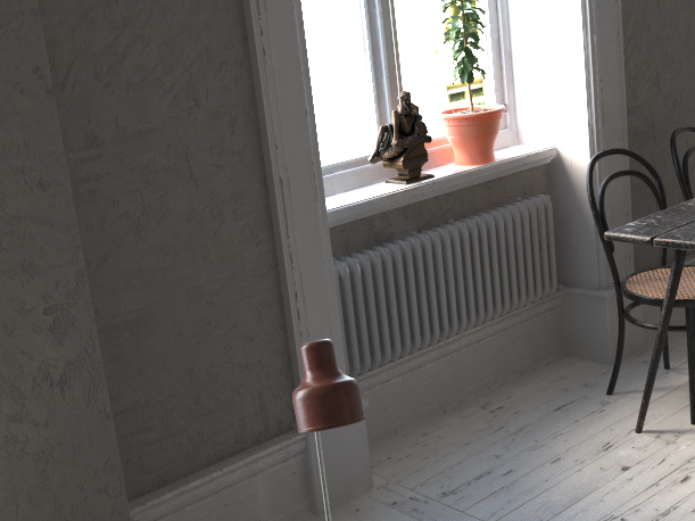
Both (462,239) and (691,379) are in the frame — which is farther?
(462,239)

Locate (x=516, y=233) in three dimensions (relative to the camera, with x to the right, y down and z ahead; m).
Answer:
(0.66, -0.10, 3.95)

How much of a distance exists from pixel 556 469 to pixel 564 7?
1771 mm

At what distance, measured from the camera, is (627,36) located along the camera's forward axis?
4.07m

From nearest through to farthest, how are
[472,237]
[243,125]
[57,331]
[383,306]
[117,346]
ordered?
1. [57,331]
2. [117,346]
3. [243,125]
4. [383,306]
5. [472,237]

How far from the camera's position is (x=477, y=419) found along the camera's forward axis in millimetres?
3804

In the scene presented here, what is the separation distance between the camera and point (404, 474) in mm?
3437

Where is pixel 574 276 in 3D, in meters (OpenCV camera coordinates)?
(0.95, 0.07, 4.21)

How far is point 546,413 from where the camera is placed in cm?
378

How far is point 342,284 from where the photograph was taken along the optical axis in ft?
11.3

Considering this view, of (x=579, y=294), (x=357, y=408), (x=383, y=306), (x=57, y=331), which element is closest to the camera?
(x=357, y=408)

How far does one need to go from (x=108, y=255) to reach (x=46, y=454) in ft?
1.82

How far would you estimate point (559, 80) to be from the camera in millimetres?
4018

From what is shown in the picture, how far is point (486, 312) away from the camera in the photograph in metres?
3.91

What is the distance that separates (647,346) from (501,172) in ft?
3.48

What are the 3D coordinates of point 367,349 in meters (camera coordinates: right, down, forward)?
(0.07, 0.31, 3.50)

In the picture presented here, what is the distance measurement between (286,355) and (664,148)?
2.11 m

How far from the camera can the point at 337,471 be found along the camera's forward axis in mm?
3252

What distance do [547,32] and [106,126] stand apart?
2049 mm

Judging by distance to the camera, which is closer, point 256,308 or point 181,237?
point 181,237

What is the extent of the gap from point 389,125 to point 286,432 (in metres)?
1.18

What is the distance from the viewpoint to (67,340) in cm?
243

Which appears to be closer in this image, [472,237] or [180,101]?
[180,101]
